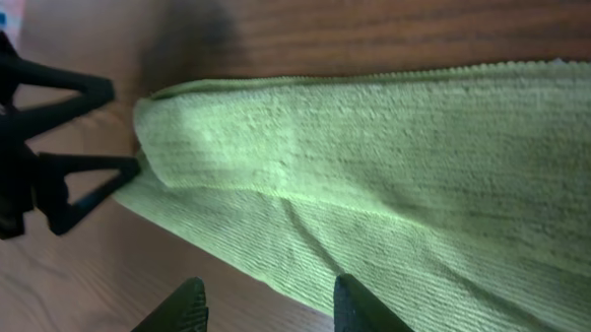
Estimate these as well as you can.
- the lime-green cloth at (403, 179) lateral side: Right
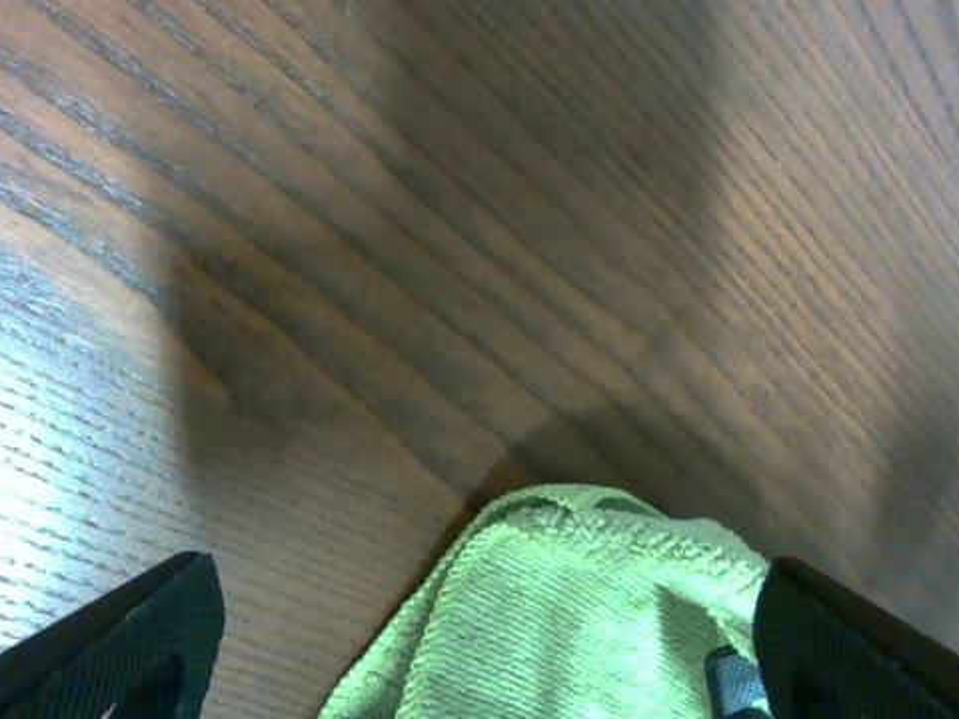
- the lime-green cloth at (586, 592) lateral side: Right
